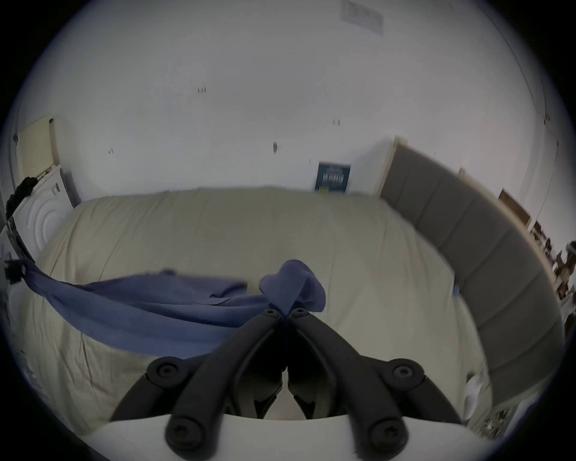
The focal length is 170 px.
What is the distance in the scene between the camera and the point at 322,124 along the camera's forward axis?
0.68 m

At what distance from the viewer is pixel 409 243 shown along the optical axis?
46.1cm

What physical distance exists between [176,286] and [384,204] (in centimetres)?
78.2

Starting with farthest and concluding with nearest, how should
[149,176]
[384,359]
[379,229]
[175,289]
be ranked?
[149,176] → [379,229] → [175,289] → [384,359]

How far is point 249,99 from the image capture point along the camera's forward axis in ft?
1.90

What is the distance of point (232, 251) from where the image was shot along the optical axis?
0.42 metres

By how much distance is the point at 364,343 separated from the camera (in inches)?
10.30

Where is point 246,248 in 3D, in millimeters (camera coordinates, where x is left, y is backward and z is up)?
(110, -439, -46)

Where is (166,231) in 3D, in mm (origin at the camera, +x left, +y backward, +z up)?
(395, -460, -4)

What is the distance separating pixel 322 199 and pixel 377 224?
235 millimetres

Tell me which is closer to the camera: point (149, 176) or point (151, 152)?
point (151, 152)

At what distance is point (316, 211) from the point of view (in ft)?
1.94

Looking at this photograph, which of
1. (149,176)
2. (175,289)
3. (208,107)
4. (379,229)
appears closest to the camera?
(175,289)

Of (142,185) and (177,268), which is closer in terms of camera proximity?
(177,268)

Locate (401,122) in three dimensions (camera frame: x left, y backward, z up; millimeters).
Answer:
(-616, -666, 584)

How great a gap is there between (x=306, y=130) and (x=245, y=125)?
0.907 ft

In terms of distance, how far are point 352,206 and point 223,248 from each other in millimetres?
492

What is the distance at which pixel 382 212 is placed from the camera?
60.3 centimetres

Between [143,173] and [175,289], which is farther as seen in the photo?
[143,173]

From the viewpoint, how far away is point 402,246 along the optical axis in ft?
1.49

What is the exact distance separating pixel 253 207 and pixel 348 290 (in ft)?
1.35

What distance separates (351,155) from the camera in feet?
2.60

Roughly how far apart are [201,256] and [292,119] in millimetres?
667
